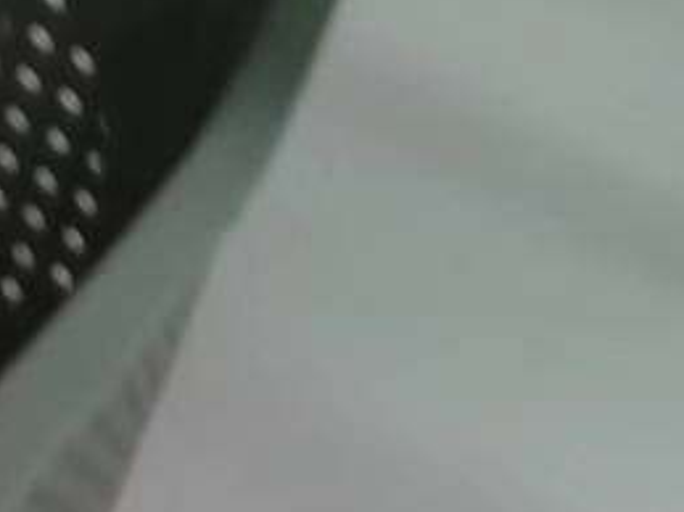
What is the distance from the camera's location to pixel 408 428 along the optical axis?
44.5 cm

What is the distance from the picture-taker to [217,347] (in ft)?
1.471

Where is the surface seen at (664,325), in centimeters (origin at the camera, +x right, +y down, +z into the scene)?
(10.7, 2.4, 52.9)

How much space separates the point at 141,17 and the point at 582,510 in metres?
0.192

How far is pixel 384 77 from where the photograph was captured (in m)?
0.609

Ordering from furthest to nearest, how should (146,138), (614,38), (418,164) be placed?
1. (614,38)
2. (418,164)
3. (146,138)

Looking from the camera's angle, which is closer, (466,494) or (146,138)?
(146,138)

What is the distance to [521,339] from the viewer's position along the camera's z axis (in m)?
0.496

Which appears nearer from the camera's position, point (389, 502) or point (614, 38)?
point (389, 502)

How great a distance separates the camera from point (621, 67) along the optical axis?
27.07 inches

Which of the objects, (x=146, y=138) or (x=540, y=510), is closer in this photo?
(x=146, y=138)

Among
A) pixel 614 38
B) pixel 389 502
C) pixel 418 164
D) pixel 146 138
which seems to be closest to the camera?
pixel 146 138

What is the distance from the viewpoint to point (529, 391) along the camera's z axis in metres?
0.476

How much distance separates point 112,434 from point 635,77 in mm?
467

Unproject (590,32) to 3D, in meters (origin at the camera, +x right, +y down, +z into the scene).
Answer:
(0.110, -0.100, 0.706)

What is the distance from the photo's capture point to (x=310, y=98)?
1.897 feet

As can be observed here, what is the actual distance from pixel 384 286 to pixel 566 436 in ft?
0.247

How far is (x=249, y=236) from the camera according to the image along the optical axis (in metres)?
0.495

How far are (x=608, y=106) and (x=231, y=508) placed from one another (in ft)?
1.022

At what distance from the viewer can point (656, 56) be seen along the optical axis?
28.01 inches

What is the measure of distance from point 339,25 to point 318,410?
0.235 metres

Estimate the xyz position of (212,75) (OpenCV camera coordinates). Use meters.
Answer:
(-0.026, -0.036, 0.325)
